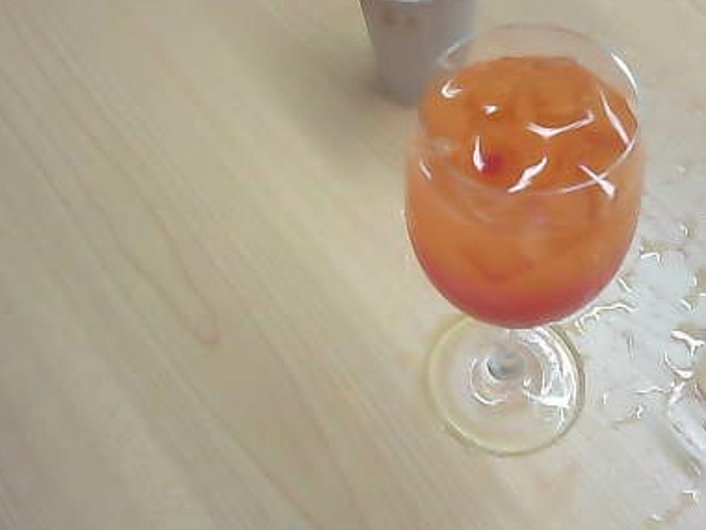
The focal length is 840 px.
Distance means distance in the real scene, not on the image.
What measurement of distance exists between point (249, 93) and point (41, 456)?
237mm

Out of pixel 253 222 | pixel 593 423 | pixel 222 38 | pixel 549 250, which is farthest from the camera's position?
pixel 222 38

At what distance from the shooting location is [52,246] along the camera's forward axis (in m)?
0.48

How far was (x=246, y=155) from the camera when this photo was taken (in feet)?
1.63

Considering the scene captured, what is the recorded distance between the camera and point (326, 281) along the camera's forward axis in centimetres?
44.8

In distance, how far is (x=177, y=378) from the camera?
42.9 cm

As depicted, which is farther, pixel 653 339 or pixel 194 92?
pixel 194 92

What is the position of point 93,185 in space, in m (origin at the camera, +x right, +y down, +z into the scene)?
(-0.149, -0.046, 0.497)

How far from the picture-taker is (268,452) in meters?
0.40

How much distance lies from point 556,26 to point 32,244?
33.6 centimetres

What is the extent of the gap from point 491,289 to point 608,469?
16.7 centimetres

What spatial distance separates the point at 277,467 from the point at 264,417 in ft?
0.09

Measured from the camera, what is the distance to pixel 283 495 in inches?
15.51

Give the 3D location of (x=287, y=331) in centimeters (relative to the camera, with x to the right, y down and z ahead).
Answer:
(-3.4, 3.4, 43.5)

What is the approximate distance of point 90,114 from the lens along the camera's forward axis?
0.52m

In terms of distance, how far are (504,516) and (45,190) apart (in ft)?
1.03

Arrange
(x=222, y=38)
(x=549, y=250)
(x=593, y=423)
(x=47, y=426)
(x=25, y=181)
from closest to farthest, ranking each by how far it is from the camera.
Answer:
(x=549, y=250), (x=593, y=423), (x=47, y=426), (x=25, y=181), (x=222, y=38)

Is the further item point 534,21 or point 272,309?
point 534,21

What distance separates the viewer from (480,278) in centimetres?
25.7

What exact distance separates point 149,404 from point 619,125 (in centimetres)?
27.5

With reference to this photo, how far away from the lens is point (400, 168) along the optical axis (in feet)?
1.57

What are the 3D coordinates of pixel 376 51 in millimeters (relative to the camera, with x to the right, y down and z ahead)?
(13, -121, 474)

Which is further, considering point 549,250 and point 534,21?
point 534,21
